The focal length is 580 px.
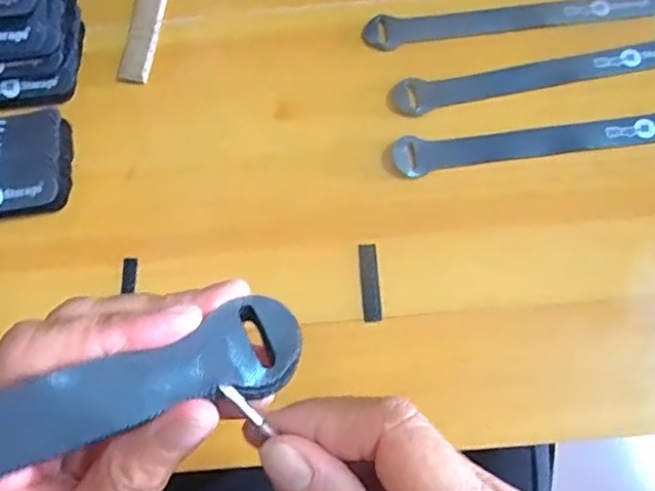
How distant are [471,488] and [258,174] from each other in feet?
0.871

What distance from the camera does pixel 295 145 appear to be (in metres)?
0.381

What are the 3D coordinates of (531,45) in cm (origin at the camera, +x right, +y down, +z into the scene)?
(13.9, -13.6, 38.9)

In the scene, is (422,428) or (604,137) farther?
(604,137)

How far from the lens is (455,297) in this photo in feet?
1.112

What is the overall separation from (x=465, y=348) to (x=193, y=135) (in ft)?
0.730

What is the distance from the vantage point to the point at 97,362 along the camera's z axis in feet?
0.508

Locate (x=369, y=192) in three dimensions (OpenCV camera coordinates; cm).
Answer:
(2.6, -3.3, 36.3)

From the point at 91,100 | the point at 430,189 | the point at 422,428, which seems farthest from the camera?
the point at 91,100

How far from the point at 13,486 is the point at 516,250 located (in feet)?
0.906

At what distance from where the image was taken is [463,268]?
1.128 ft

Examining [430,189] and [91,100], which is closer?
[430,189]

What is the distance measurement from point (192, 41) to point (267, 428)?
0.315 m

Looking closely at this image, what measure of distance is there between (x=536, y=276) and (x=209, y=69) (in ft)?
0.833

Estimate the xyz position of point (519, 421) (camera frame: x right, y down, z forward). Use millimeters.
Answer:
(103, 95, 313)

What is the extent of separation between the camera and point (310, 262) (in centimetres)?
35.5

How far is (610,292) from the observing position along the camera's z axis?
1.090ft

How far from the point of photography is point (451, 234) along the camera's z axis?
1.151 feet

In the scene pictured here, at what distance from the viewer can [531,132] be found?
1.215 ft

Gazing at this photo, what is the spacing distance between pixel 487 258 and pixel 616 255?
7.4 centimetres

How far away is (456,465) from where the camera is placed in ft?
0.505

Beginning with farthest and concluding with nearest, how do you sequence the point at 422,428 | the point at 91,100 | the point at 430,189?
1. the point at 91,100
2. the point at 430,189
3. the point at 422,428

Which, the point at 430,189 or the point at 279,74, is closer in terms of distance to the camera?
the point at 430,189
